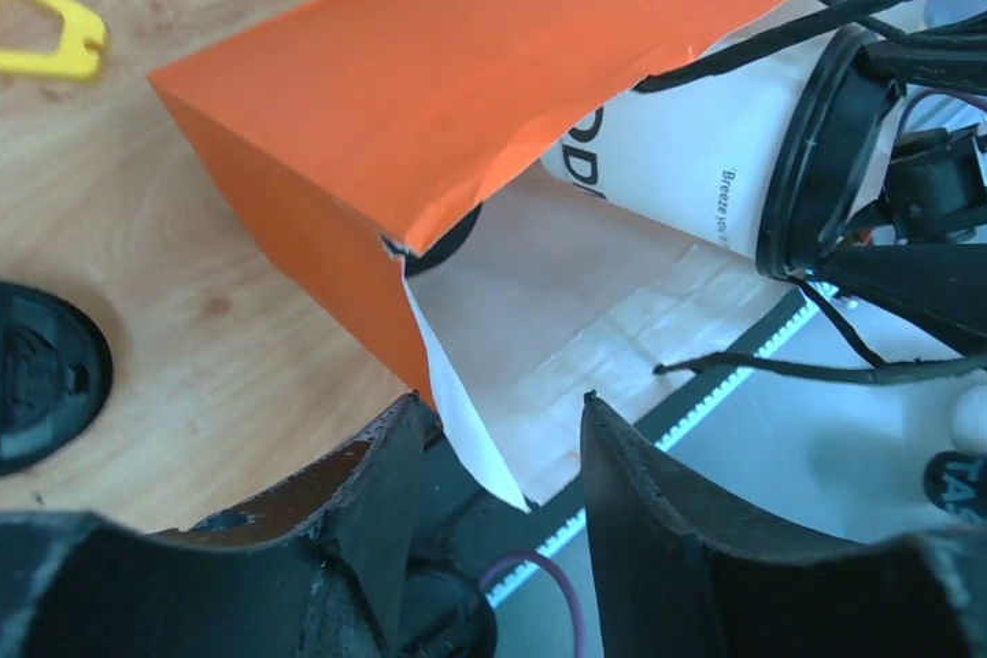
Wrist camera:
Query: In which lateral direction, left or right, does the black lid at [14, 362] sit relative to the gripper?
Result: left
